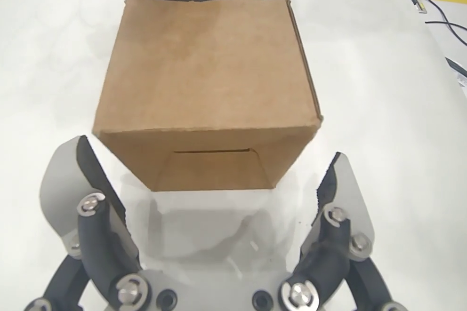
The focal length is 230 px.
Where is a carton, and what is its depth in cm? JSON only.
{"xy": [207, 78], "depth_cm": 9.2}
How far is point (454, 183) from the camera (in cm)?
15.0
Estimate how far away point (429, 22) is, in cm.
108.0
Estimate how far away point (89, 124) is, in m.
0.175
